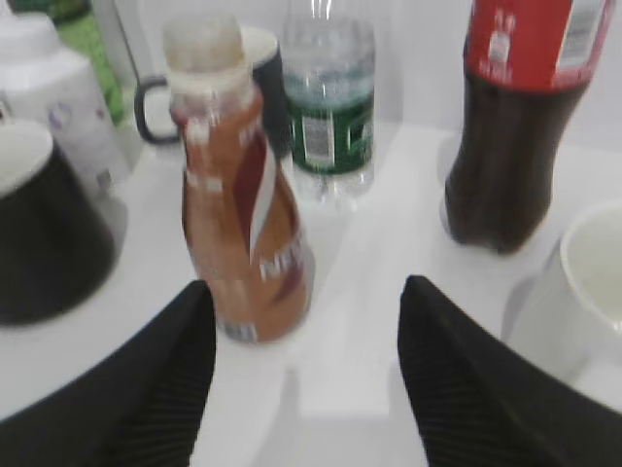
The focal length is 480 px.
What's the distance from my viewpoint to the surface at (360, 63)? 28.4 cm.
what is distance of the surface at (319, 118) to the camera 29.4 cm.
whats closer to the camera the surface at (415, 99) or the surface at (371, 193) The surface at (371, 193).
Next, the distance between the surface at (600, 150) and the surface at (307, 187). 22.3 cm.
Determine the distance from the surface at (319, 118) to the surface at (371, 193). 7.6 cm.
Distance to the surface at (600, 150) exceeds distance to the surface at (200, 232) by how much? 15.7 cm.
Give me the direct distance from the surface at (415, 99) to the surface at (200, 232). 25.3 cm.
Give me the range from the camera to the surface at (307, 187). 33.4 cm.
